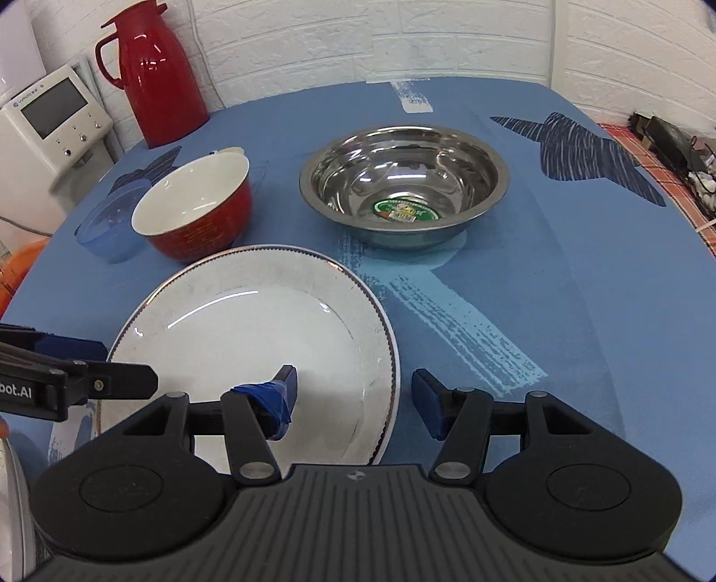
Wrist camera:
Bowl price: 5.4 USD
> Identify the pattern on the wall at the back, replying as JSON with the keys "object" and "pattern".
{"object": "wall", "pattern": "brick"}
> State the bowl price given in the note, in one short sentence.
The bowl price is 5.4 USD.
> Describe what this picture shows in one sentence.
A black robot gripper is held over a table with a blue covering, on which sit a white plate, a shiny metal bowl, a red bowl with a white inside and a red jug.
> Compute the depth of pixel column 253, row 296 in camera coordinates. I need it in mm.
About 205 millimetres from the camera.
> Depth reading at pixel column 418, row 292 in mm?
Maybe 208 millimetres.
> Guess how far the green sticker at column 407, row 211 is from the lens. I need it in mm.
253 millimetres or so.
